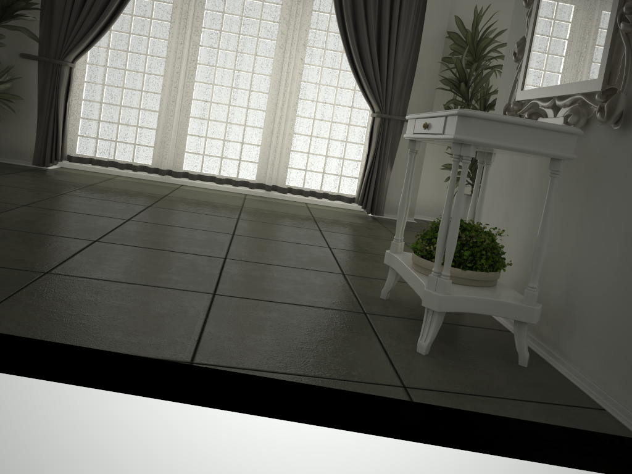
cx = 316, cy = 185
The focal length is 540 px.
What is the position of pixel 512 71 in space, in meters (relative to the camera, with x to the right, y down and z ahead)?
(0.94, -0.54, 2.60)

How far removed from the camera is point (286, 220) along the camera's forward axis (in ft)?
13.5

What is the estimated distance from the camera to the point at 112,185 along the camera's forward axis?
4.48 meters

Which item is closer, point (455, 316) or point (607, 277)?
point (607, 277)

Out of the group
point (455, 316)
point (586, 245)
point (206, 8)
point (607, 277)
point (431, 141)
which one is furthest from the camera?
point (206, 8)

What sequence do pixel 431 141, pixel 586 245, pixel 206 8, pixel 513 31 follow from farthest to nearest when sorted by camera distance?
pixel 206 8 > pixel 513 31 > pixel 431 141 > pixel 586 245

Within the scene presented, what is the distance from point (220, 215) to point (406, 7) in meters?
2.49

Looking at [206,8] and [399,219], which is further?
[206,8]

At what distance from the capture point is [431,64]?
16.7 feet

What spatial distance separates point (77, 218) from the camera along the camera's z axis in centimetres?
300

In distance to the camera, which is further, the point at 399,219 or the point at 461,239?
the point at 399,219

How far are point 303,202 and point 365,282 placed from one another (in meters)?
2.80

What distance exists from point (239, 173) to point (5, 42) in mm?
2315

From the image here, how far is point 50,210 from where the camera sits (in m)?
3.12

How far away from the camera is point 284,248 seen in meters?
3.09

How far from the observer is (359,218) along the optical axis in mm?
4843

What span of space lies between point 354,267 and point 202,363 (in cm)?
152

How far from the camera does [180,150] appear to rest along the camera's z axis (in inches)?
192

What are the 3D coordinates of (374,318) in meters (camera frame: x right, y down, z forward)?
(0.23, 0.51, 2.08)

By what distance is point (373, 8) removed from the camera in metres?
4.72

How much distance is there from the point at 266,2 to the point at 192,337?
3.81 meters

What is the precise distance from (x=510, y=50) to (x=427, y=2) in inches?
102

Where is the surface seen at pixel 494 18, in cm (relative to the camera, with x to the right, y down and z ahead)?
(178, -166, 541)
